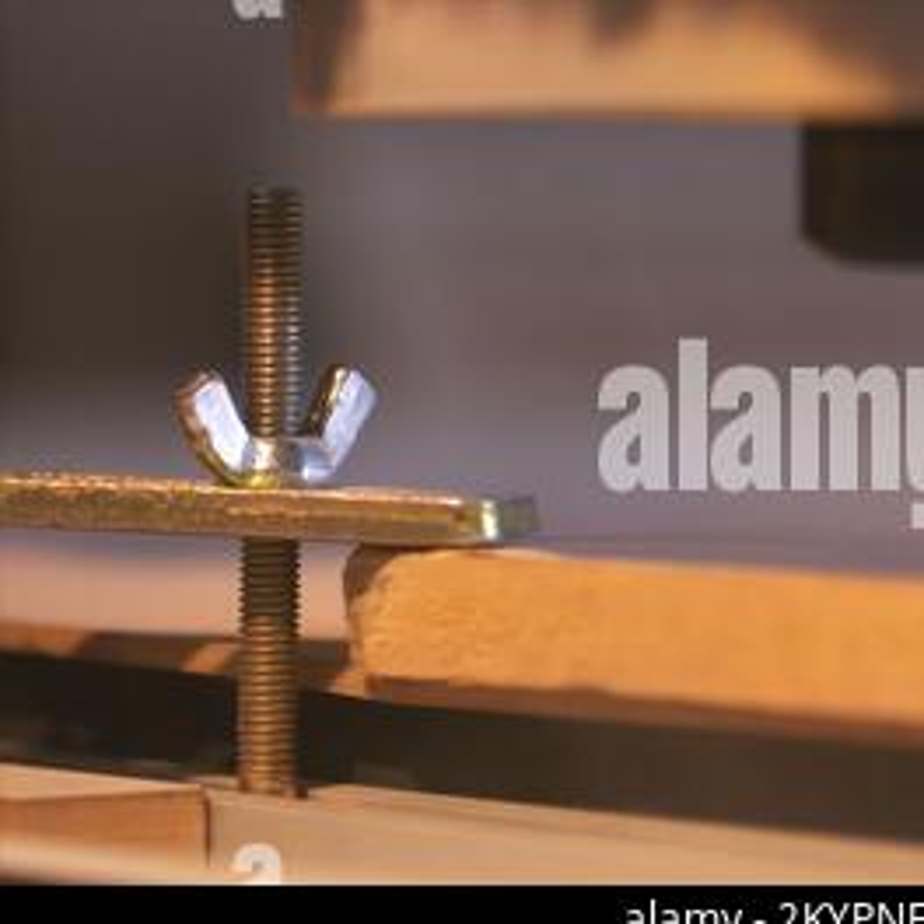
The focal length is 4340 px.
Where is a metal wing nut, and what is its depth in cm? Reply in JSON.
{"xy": [274, 453], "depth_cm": 62.1}
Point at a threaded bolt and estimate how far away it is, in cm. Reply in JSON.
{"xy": [267, 554], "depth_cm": 62.4}
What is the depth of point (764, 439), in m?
0.687
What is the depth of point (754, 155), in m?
0.728
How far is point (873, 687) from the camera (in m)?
0.564
